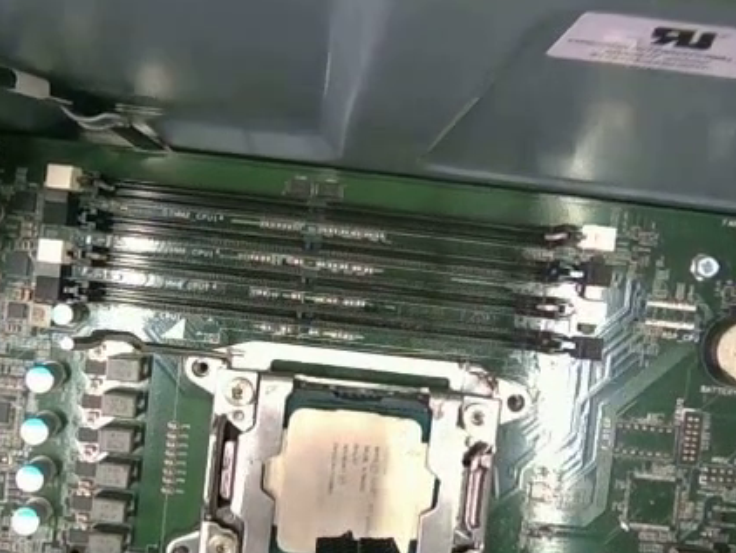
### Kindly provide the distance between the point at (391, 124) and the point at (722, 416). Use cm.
14.3cm.

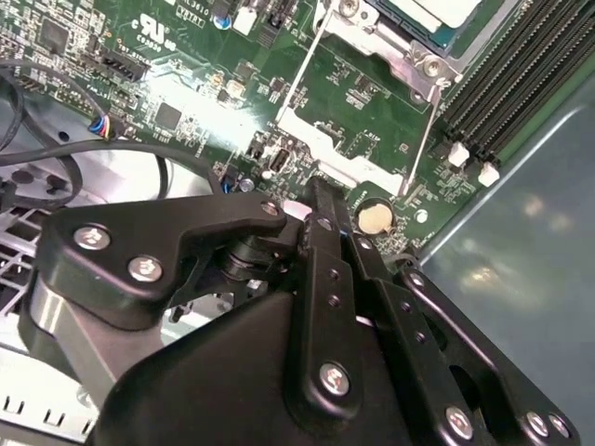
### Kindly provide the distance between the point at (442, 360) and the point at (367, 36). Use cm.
13.9cm.

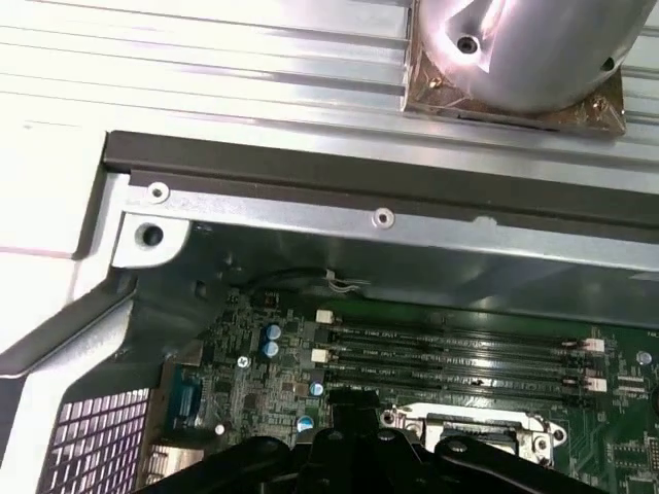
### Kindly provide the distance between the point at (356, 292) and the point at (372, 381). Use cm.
5.0cm.

